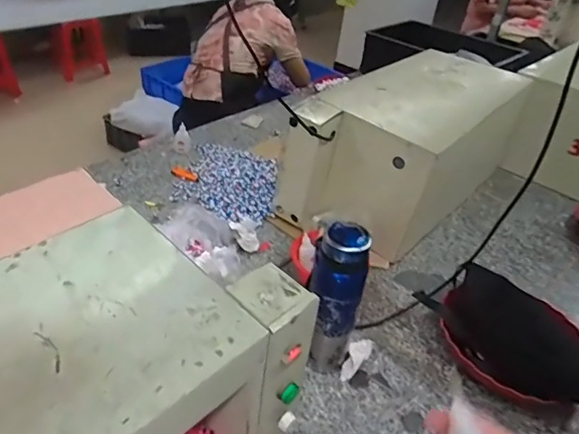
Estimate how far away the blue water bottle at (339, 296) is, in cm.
75.7
